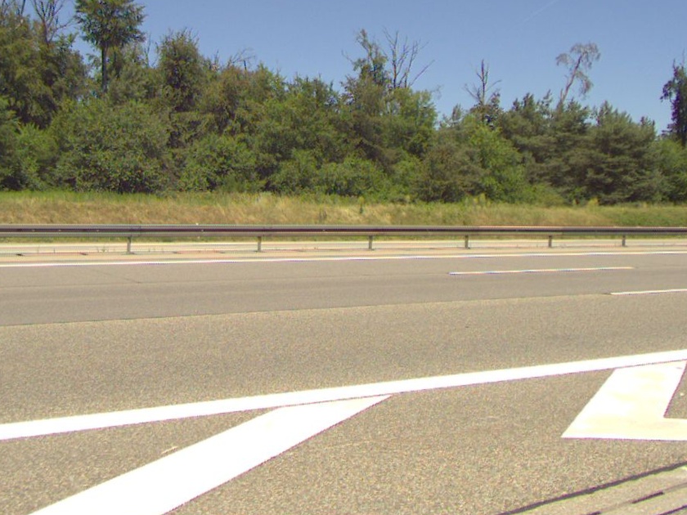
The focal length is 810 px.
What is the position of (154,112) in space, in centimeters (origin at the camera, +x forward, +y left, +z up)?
(6786, 1634, 1210)

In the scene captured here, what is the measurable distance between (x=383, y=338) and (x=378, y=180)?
6885 cm

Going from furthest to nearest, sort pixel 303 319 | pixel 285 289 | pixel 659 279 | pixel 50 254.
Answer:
pixel 50 254
pixel 659 279
pixel 285 289
pixel 303 319

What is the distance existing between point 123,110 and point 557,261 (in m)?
49.3

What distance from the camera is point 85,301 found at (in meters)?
10.2

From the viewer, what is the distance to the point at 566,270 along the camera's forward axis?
16.9 meters

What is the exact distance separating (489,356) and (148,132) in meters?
57.3

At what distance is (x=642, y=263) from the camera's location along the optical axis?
18951 mm

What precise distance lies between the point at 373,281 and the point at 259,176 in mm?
60398

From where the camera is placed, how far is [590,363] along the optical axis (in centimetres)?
772

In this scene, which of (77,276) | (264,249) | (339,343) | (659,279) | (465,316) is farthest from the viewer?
(264,249)

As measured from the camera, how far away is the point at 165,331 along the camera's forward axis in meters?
8.29

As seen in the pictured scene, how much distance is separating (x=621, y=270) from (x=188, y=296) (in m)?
9.50

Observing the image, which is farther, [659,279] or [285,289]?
[659,279]

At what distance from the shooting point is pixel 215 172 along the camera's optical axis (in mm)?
72724

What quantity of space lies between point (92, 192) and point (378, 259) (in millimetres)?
34201

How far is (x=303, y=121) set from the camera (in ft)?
257

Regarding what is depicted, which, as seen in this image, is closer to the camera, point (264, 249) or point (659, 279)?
point (659, 279)

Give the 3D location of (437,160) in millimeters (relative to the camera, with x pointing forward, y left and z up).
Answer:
(80261, -8808, 9100)

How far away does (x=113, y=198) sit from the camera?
4721 cm

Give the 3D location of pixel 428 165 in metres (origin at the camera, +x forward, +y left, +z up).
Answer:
(81.11, -7.94, 8.71)

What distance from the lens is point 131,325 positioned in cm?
861

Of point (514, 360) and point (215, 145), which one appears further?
point (215, 145)
